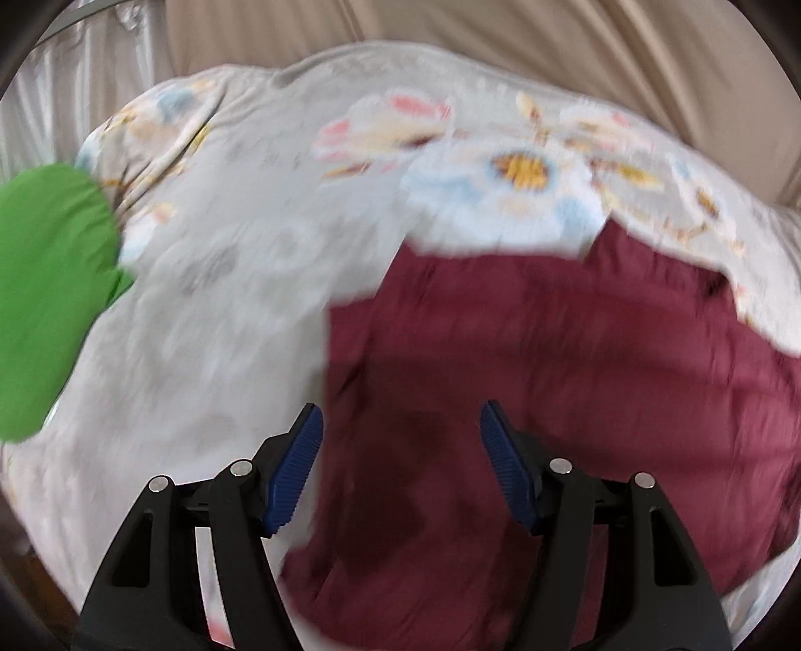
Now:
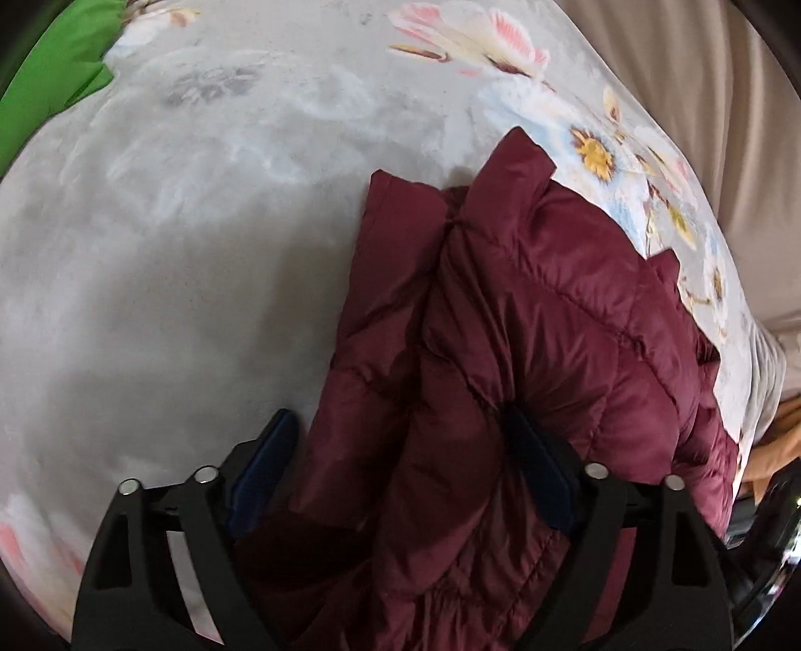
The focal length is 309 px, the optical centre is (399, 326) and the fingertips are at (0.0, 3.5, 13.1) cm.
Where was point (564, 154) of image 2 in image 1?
[492, 191]
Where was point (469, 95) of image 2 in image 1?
[393, 190]
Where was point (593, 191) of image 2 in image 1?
[531, 208]
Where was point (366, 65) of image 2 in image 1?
[308, 207]
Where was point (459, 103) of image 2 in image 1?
[385, 203]
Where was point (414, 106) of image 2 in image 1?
[349, 229]
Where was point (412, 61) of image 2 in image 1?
[341, 185]
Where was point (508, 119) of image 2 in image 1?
[429, 194]
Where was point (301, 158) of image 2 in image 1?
[283, 308]
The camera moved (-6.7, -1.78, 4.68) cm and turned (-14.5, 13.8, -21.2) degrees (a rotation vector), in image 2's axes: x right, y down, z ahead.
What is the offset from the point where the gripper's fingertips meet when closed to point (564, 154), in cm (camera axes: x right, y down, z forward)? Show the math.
Match in image 1: (492, 191)
Lens distortion: too large to triangulate
Depth by eye: about 22.3 cm
Right of the camera: about 15.3 cm
Down from the camera: about -15.9 cm
Offset = (right, down, depth) - fingertips = (15.3, -15.9, 22.3) - (0.0, 3.5, 13.1) = (15.3, -19.4, 9.2) cm
Would closing now pinch that exact spot? no
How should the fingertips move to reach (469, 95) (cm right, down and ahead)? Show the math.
Match in image 1: (393, 190)
Lens distortion: too large to triangulate
Depth by eye: about 20.0 cm
Right of the camera: about 5.9 cm
Down from the camera: about -19.2 cm
Offset = (right, down, depth) - fingertips = (5.9, -19.2, 20.0) - (0.0, 3.5, 13.1) = (5.9, -22.7, 6.9) cm
Would closing now pinch that exact spot? no
